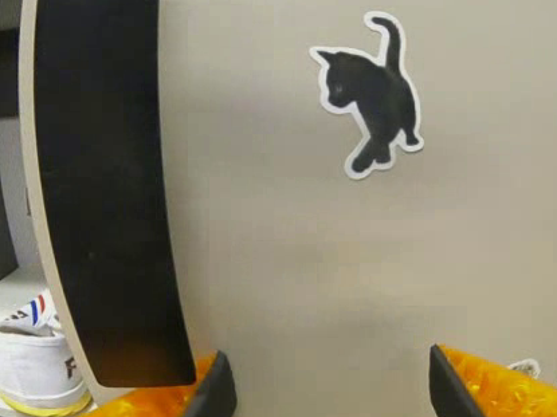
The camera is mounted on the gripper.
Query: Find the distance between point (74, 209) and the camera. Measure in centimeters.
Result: Approximately 10.6 cm.
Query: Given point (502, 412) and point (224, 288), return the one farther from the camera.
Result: Point (224, 288) is the farther one.
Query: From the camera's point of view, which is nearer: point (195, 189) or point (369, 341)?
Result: That would be point (195, 189).
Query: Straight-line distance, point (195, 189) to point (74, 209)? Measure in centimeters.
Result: About 4.6 cm, straight-line.
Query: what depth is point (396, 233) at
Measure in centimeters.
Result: It's about 15.6 cm away.
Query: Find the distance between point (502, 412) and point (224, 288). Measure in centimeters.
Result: That's roughly 10.4 cm.
